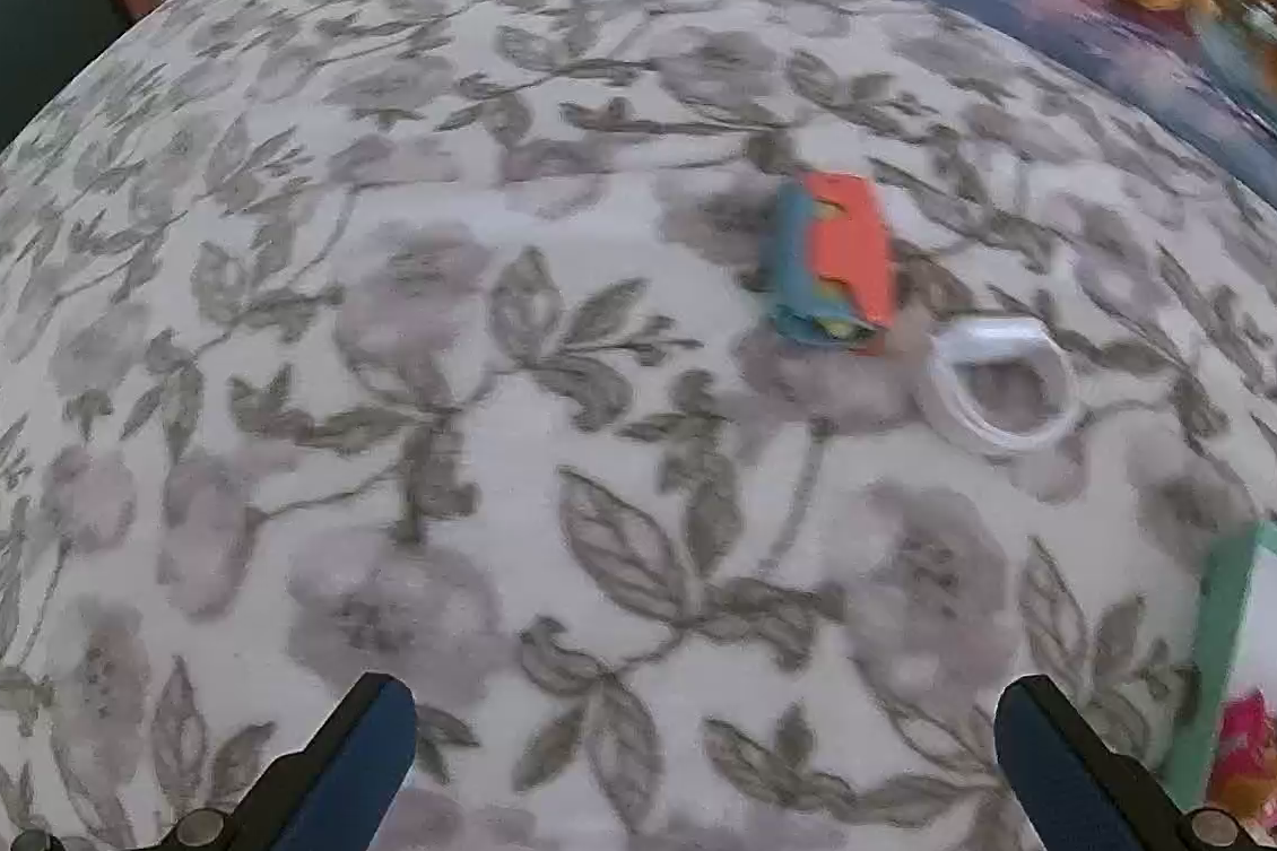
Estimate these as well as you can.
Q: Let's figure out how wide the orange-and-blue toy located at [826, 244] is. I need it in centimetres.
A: 4.5 cm
